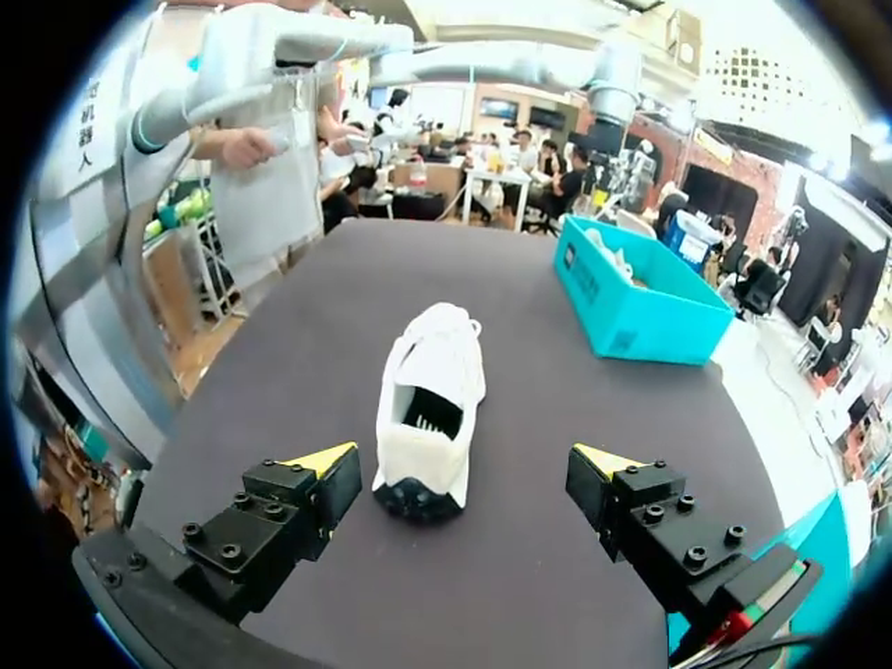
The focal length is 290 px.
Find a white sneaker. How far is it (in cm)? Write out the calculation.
Pixel: (435, 383)
Opposite edges: (380, 402), (474, 419)
Apparent span = √((474 − 380)² + (419 − 402)²) = 96 px
True span ≈ 8.5 cm
Depth = focal length × true span ÷ apparent span = 290 × 8.5 ÷ 96 = 25.7 cm
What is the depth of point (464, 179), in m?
2.537
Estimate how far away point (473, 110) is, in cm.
466.9
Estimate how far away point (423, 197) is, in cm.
233.8
